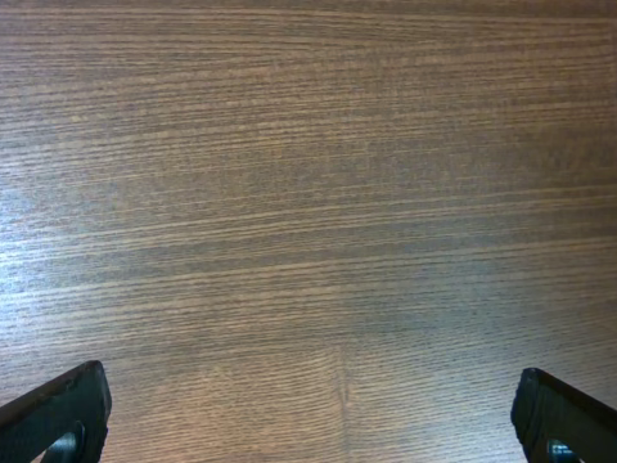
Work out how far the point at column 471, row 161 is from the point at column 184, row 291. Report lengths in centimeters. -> A string stretched from the point at column 471, row 161 to the point at column 184, row 291 would measure 16.0 centimeters.
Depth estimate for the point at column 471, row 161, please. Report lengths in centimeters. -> Relative to the camera, the point at column 471, row 161 sits at a depth of 21.7 centimeters.
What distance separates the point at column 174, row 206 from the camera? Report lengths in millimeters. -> From the viewpoint of this photo, the point at column 174, row 206 is 203 millimeters away.
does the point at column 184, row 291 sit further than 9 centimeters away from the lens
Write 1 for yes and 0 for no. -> 1
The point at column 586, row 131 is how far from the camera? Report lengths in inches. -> Relative to the camera, the point at column 586, row 131 sits at a depth of 8.8 inches.
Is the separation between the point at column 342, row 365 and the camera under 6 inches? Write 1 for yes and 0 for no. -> 0
